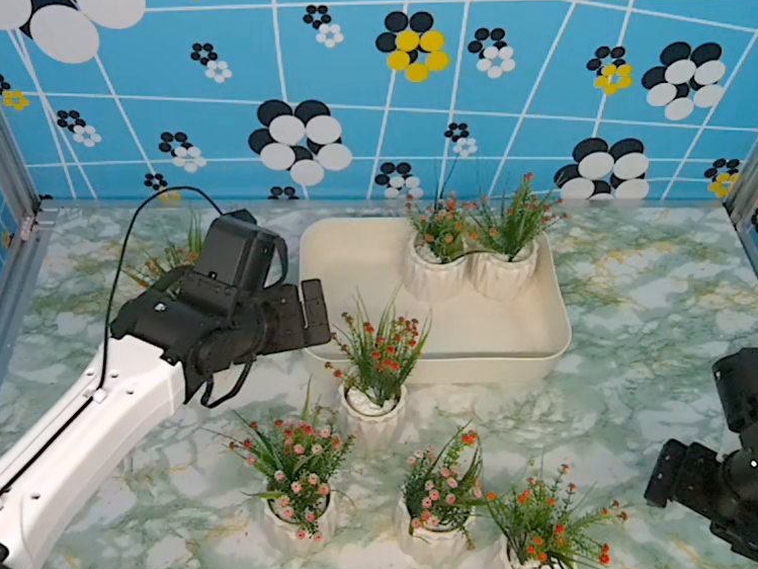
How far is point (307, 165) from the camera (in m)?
1.21
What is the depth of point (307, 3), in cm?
99.9
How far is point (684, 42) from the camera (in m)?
1.04
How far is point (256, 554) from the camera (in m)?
0.88
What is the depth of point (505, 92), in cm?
110.7
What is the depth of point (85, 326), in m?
1.08
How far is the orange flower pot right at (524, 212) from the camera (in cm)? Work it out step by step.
Edge pixels: (494, 232), (555, 191)
Real size ≈ 10.6 cm
Apparent size = sqrt((555 - 494)^2 + (232 - 191)^2) = 73 px
Focal length ≈ 740 px
Distance = focal length * real size / apparent size = 740 * 10.6 / 73 = 107.5 cm
